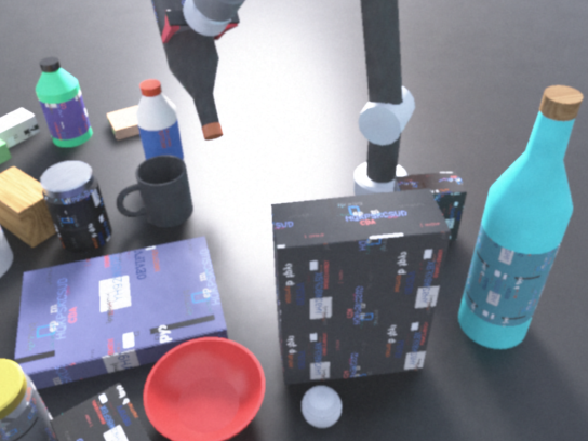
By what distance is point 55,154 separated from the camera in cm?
97.1

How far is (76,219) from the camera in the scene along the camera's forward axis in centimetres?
74.5

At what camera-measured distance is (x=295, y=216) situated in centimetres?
52.7

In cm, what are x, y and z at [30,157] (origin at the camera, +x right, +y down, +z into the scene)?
(-44.3, -10.6, 96.5)

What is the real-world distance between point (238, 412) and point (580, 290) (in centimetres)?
44.1

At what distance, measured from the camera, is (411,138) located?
98.0 cm

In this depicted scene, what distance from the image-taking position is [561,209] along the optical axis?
1.771 feet

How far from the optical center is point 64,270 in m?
0.727

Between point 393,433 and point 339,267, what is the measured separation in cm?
19.4

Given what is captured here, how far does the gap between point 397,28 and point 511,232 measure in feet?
0.961

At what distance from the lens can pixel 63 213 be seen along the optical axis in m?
0.736

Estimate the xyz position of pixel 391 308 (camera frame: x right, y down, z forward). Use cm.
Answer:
(9.5, 8.5, 56.9)

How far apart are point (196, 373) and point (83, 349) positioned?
0.127 meters

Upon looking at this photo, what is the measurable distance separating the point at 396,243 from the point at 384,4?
1.037 feet

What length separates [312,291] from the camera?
1.767 ft

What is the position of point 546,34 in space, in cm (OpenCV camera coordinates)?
(54.6, -40.3, 126.8)

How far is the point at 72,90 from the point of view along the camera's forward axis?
935 millimetres
